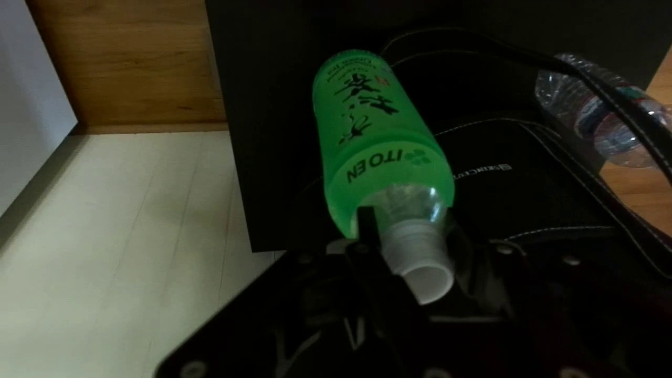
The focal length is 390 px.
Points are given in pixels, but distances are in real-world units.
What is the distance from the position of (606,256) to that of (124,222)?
71.9cm

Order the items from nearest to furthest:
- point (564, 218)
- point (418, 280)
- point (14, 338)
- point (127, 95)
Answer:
point (418, 280) → point (564, 218) → point (14, 338) → point (127, 95)

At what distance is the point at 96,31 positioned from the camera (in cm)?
78.2

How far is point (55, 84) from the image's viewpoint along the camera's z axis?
814mm

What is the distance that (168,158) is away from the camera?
847 mm

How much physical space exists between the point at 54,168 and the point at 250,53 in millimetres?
638

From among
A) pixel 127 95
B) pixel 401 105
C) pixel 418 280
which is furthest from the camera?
pixel 127 95

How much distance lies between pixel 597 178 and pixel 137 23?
33.07 inches

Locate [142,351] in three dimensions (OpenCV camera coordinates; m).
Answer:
(-0.267, 0.220, 0.524)

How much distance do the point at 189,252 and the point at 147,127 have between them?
16.75 inches

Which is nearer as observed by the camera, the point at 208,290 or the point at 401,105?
the point at 401,105

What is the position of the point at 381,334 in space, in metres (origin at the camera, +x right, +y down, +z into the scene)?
(0.009, 0.031, 0.084)

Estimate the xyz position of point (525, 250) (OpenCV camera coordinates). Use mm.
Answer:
(155, 50, 321)

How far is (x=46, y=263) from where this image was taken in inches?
24.41

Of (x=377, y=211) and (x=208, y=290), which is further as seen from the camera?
(x=208, y=290)

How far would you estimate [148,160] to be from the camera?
2.746 ft

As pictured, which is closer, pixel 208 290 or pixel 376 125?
pixel 376 125

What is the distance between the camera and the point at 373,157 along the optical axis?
0.582 ft

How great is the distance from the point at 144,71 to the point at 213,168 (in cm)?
26.5

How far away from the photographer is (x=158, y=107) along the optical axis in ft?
2.943

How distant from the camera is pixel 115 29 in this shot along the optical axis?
30.80 inches

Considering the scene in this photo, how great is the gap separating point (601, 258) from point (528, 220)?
68mm

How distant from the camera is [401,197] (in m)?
0.166
